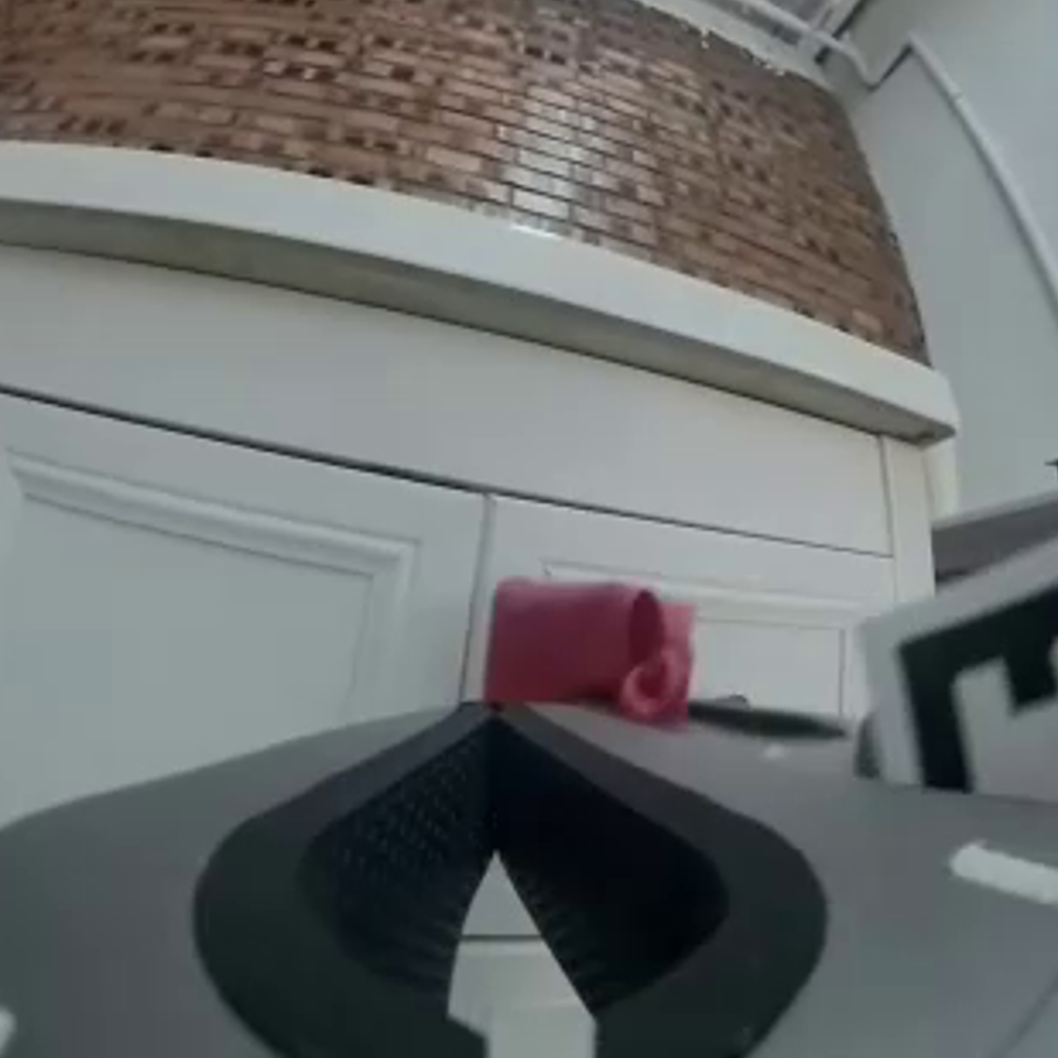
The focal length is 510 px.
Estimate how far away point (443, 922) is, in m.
0.083
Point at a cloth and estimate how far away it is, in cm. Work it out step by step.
Position in the image: (590, 648)
Edges: (492, 635), (689, 660)
Span in the image = √((689 - 492)² + (660 - 635)²) = 199 px
True span ≈ 7.3 cm
Distance = focal length × true span / span in the image = 510 × 7.3 / 199 = 18.7 cm
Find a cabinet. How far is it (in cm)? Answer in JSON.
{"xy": [224, 583], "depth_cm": 22.4}
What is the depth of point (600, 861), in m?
0.072
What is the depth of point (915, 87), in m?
1.197
